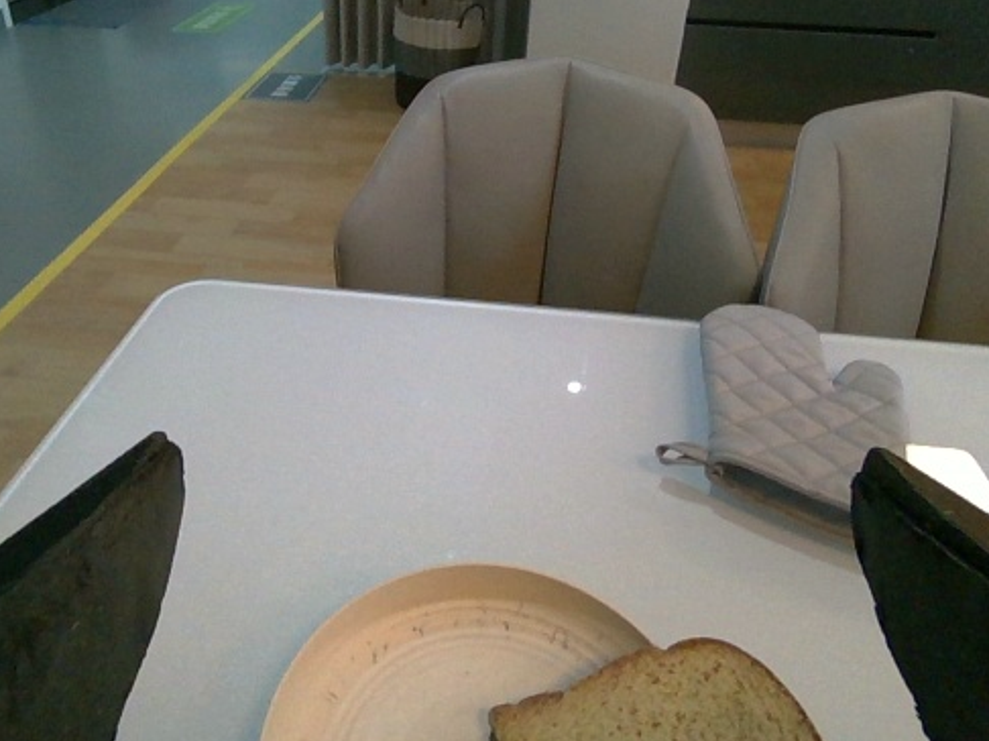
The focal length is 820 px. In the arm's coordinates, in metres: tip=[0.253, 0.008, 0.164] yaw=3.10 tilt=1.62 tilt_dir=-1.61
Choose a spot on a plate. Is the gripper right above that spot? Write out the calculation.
Plate: pixel (401, 670)
Going straight down, the gripper lands: below the image
Error right in the image ≈ -0.019 m
Error up in the image ≈ 0.224 m
Image right, in the arm's axes = (cos(yaw), sin(yaw)) = (cos(3.10), sin(3.10)) = (-0.999, 0.042)
Image up, in the arm's axes = (-sin(yaw), cos(yaw)) = (-0.042, -0.999)
Move = error right × image right + error up × image up = -0.019 × (-0.999, 0.042) + 0.224 × (-0.042, -0.999) = (0.010, -0.225) m
New position = tip + move = (0.253, 0.008) + (0.010, -0.225) = (0.263, -0.217) m
Length of the move = √(0.010² + (-0.225)²) = 0.225 m
Lined up (within 0.02 m)? 0.225 ≥ 0.02, so no
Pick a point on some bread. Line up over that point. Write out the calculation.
Bread: pixel (666, 717)
Going straight down, the gripper lands: below the image
Error right in the image ≈ 0.109 m
Error up in the image ≈ 0.171 m
Image right, in the arm's axes = (cos(yaw), sin(yaw)) = (cos(3.10), sin(3.10)) = (-0.999, 0.042)
Image up, in the arm's axes = (-sin(yaw), cos(yaw)) = (-0.042, -0.999)
Move = error right × image right + error up × image up = 0.109 × (-0.999, 0.042) + 0.171 × (-0.042, -0.999) = (-0.116, -0.166) m
New position = tip + move = (0.253, 0.008) + (-0.116, -0.166) = (0.137, -0.158) m
Length of the move = √((-0.116)² + (-0.166)²) = 0.203 m
Lined up already (within 0.02 m)? 0.203 ≥ 0.02, so no
